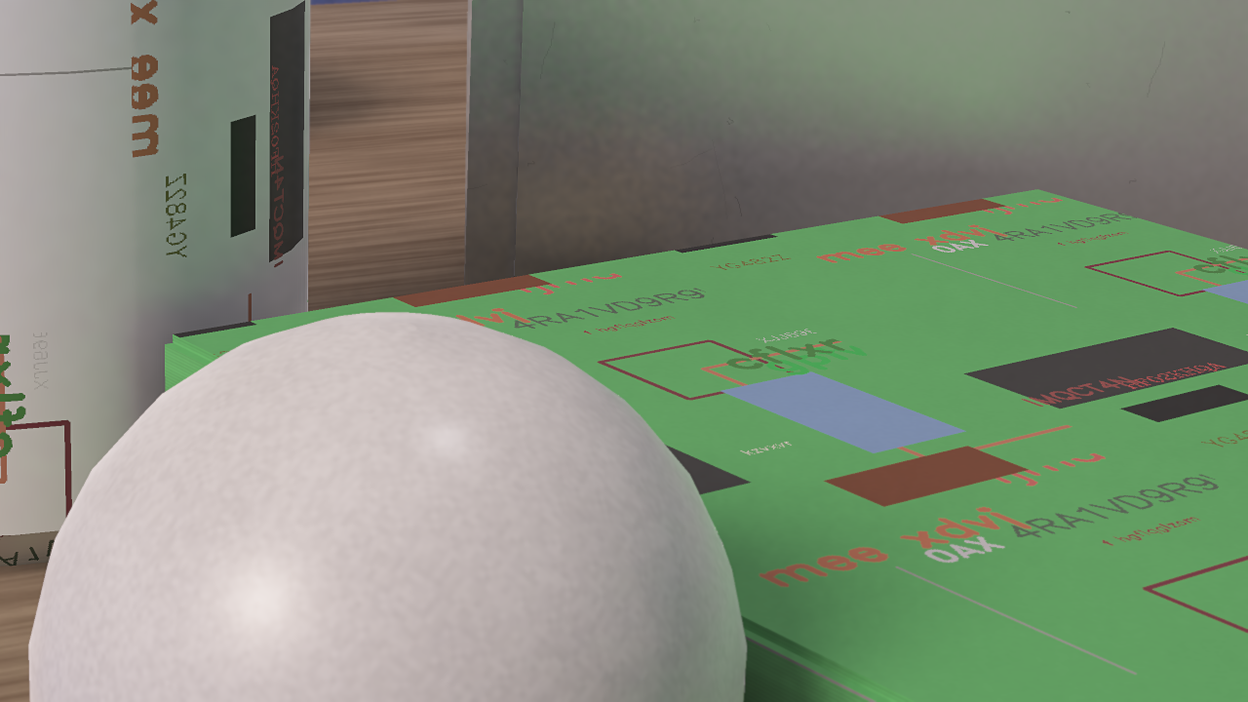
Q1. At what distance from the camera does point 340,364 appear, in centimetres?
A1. 20.8

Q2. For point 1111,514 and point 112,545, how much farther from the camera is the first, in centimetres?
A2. 5.7

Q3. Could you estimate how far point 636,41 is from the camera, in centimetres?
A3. 39.5

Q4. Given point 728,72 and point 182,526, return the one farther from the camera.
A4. point 728,72

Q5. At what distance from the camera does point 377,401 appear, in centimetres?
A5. 20.4

